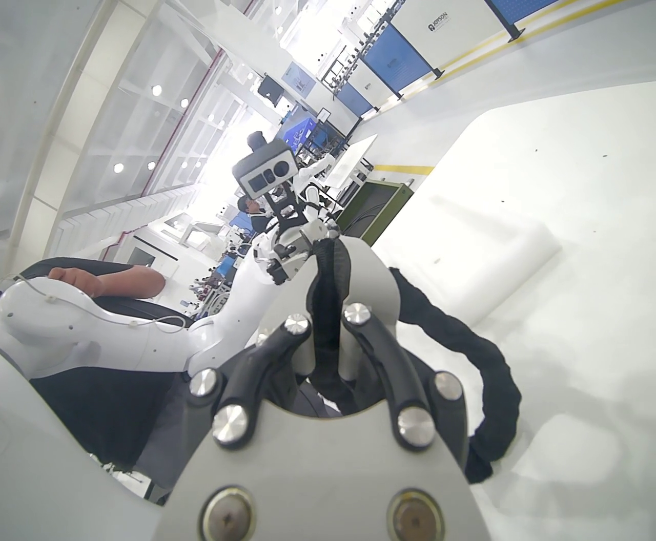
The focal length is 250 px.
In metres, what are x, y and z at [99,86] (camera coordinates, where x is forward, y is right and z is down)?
(3.277, -3.366, -2.563)

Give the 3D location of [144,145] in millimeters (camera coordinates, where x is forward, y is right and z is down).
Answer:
(5202, -4054, -2535)

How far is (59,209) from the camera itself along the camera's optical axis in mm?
3669

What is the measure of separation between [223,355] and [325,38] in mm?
6530

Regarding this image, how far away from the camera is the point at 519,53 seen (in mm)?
2105

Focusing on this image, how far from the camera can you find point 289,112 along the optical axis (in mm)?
5315

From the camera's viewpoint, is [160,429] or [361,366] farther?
[160,429]

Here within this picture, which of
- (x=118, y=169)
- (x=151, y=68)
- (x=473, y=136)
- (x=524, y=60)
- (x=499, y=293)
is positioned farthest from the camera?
(x=118, y=169)

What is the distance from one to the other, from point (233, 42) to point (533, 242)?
613.9 centimetres

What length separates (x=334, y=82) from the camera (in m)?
4.933

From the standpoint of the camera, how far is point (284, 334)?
0.276 ft

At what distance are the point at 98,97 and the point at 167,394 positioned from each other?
16.061ft

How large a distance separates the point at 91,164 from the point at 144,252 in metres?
2.274

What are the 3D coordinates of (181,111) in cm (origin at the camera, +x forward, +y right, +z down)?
(557.3, -345.3, -351.3)

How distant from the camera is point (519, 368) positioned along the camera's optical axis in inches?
9.50

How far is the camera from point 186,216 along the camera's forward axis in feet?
20.166

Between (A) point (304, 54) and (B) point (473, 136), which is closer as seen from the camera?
(B) point (473, 136)

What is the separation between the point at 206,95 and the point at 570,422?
7.368 metres

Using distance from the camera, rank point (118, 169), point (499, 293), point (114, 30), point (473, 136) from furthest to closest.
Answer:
point (118, 169)
point (114, 30)
point (473, 136)
point (499, 293)

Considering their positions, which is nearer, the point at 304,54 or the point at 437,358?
the point at 437,358

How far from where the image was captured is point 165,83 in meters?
4.753

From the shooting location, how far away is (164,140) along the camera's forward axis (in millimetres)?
5676

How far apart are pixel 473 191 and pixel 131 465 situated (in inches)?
40.07
